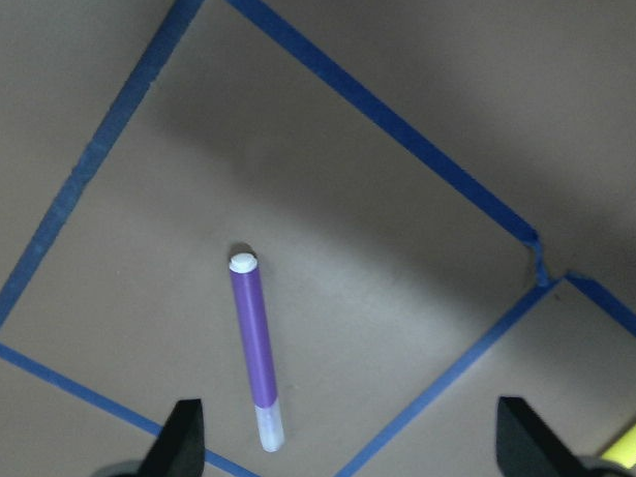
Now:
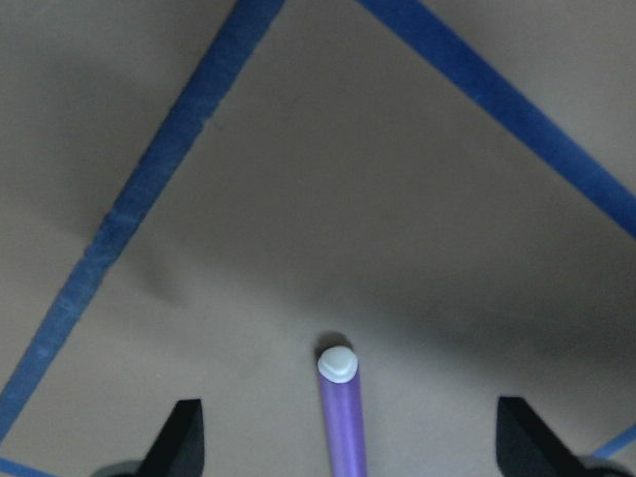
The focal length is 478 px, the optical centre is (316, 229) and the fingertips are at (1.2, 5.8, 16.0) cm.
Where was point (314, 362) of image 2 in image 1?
[227, 263]
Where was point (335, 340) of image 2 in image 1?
[240, 249]
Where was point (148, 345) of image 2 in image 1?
[112, 247]
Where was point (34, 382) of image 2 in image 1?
[30, 274]
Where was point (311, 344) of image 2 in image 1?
[225, 251]
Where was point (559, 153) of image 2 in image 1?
[377, 112]
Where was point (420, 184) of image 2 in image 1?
[291, 128]
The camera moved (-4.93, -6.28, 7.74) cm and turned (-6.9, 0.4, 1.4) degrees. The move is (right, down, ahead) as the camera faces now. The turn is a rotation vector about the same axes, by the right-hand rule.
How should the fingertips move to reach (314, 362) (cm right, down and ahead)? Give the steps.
Same point in image 1: (227, 263)
Lens distortion: small
Corrected for the turn = (227, 263) rotated by (6.9, -0.4, -1.4) degrees = (224, 208)
Disparity in y = 208 − 362 = -154 px
Pixels from centre = 208 − 229 = -21 px
Depth = (focal length × move down − pixels from centre × move ahead) ÷ disparity = (478 × (-6.28) − (-21) × 7.74) ÷ (-154) = (-3001.84 − (-162.54)) ÷ (-154) = -2839.3 ÷ (-154) = 18.4 cm
Right of the camera = (x − centre x) × depth ÷ focal length = (314 − 316) × 18.4 ÷ 478 = -0.1 cm
Down from the camera = (y − centre y) × depth ÷ focal length = (362 − 229) × 18.4 ÷ 478 = 5.1 cm
From the fingertips = (right, down, depth) − fingertips = (-0.1, 5.1, 18.4) − (1.2, 5.8, 16.0) = (-1.3, -0.7, 2.4) cm
Between the fingers? no
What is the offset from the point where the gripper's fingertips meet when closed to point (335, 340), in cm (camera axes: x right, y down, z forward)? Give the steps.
Same point in image 1: (240, 249)
Lens distortion: small
Corrected for the turn = (240, 249) rotated by (6.9, -0.4, -1.4) degrees = (236, 193)
Disparity in y = 193 − 340 = -147 px
Pixels from centre = 193 − 229 = -36 px
Depth = (focal length × move down − pixels from centre × move ahead) ÷ disparity = (478 × (-6.28) − (-36) × 7.74) ÷ (-147) = (-3001.84 − (-278.64)) ÷ (-147) = -2723.2 ÷ (-147) = 18.5 cm
Right of the camera = (x − centre x) × depth ÷ focal length = (335 − 316) × 18.5 ÷ 478 = 0.7 cm
Down from the camera = (y − centre y) × depth ÷ focal length = (340 − 229) × 18.5 ÷ 478 = 4.3 cm
From the fingertips = (right, down, depth) − fingertips = (0.7, 4.3, 18.5) − (1.2, 5.8, 16.0) = (-0.5, -1.5, 2.5) cm
Between the fingers? no
